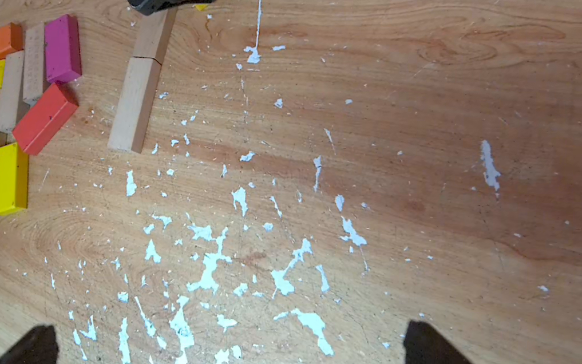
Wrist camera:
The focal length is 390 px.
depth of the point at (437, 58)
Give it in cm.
27.3
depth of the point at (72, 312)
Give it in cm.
29.8
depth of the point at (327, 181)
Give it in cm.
27.5
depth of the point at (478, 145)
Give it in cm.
26.1
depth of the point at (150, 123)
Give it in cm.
31.1
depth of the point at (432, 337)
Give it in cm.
9.6
